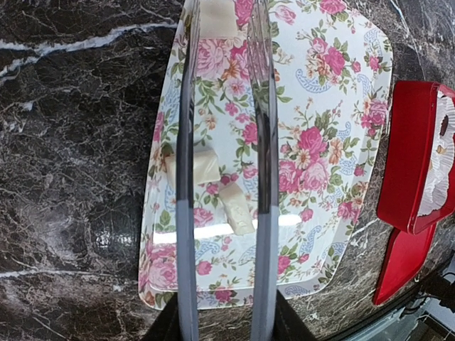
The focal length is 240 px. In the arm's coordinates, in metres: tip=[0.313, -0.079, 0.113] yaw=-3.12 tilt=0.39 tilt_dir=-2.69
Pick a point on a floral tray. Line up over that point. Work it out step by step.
Floral tray: at (332, 56)
Where the gripper would land: (180, 211)
Error right in the picture ≈ 0.138 m
Error up in the picture ≈ 0.126 m
Picture right, in the arm's axes = (cos(yaw), sin(yaw)) = (cos(-3.12), sin(-3.12)) = (-1.000, -0.022)
Picture up, in the arm's axes = (-sin(yaw), cos(yaw)) = (0.022, -1.000)
Move = error right × picture right + error up × picture up = 0.138 × (-1.000, -0.022) + 0.126 × (0.022, -1.000) = (-0.135, -0.129) m
Goal = tip + move = (0.313, -0.079) + (-0.135, -0.129) = (0.178, -0.208) m
Length of the move = √((-0.135)² + (-0.129)²) = 0.187 m
Already lined up (within 0.02 m)? 0.187 ≥ 0.02, so no
